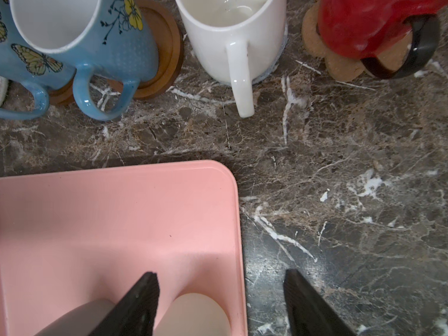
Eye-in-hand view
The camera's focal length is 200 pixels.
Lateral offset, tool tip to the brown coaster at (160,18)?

Just about 0.070m left.

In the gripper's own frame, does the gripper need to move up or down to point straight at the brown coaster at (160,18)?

Go up.

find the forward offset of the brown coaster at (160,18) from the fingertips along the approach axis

Estimated 0.224m.

